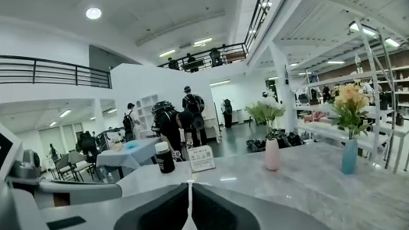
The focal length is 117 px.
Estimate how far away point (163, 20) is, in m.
4.242
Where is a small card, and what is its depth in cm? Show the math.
Pixel: (201, 158)
Edge pixels: (189, 160), (213, 155)
Span in pixels = √((213 − 189)² + (160 − 155)²) = 25 px
Actual span ≈ 11.7 cm
Depth = focal length × actual span / span in pixels = 117 × 11.7 / 25 = 54.8 cm
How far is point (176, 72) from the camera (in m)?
3.592
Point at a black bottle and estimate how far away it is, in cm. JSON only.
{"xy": [165, 158], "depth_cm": 58.5}
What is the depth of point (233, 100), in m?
4.988
